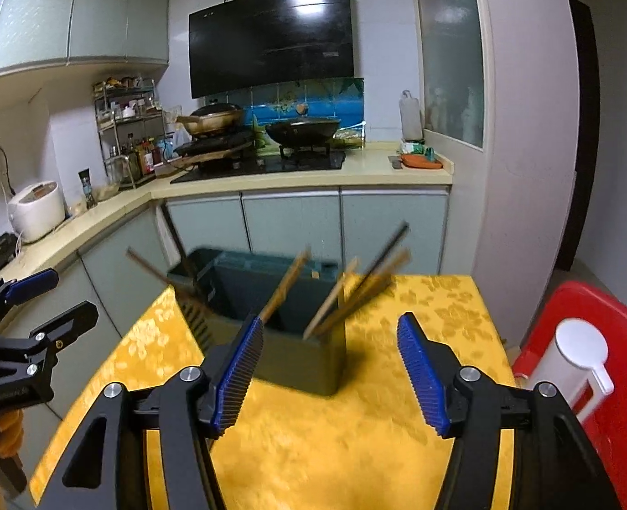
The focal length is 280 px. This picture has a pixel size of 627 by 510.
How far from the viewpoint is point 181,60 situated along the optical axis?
48.07 inches

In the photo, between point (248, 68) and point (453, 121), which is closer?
point (453, 121)

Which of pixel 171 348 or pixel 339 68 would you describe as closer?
pixel 171 348

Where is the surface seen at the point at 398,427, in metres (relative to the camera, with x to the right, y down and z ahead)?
(0.097, 0.206, 0.277)

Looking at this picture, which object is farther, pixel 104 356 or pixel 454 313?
pixel 104 356

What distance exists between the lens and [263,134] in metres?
1.41

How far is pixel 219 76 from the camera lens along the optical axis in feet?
3.78

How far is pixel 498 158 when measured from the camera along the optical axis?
1.813 feet

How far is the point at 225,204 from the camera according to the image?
102.5 cm

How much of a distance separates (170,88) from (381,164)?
4.380ft

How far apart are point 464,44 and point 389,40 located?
0.69m

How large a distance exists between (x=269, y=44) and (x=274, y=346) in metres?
1.34

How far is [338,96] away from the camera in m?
1.26

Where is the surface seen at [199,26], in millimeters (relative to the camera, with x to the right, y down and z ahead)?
(-616, -1174, 1008)

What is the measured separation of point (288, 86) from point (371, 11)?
612mm

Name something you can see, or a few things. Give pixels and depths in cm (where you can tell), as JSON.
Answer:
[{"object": "dark green bin", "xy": [251, 270], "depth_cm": 31.3}, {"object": "red stool", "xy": [610, 402]}, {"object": "white jug", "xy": [578, 362]}, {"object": "kitchen counter", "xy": [287, 179], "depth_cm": 94.6}]

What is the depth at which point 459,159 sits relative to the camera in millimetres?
767

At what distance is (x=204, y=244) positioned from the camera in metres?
1.13
